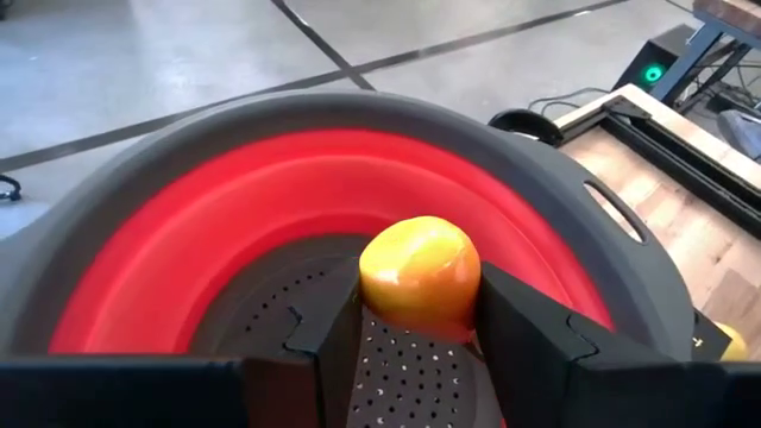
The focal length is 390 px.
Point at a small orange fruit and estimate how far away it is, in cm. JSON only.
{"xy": [421, 272], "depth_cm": 8.6}
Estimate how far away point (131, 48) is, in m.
1.788
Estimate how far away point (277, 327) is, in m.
0.066
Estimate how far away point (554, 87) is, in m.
2.219
